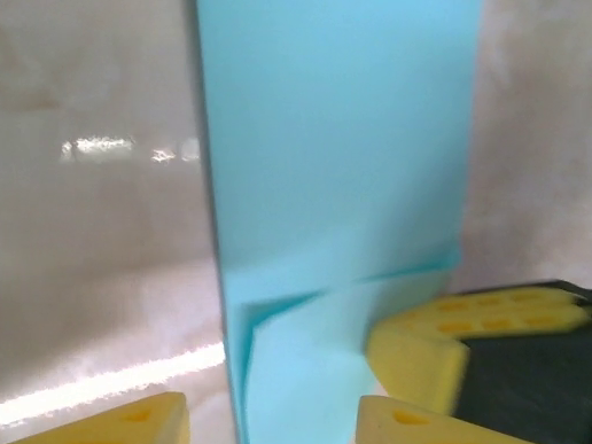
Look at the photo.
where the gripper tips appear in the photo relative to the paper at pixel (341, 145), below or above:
below
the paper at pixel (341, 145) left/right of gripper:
right
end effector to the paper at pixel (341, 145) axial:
62 mm
